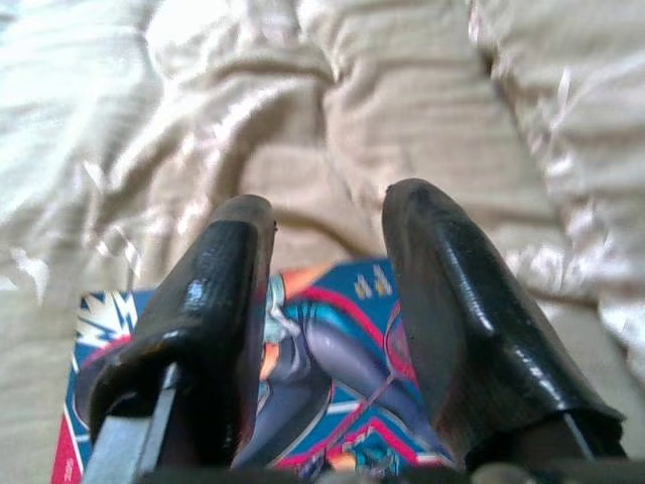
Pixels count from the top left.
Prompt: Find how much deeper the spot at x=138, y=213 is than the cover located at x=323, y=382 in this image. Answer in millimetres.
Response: Approx. 70 mm

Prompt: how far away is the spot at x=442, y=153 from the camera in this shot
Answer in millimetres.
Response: Approx. 270 mm

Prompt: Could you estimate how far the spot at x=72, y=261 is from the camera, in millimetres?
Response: Approx. 258 mm

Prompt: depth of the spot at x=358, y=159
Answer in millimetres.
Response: Approx. 278 mm

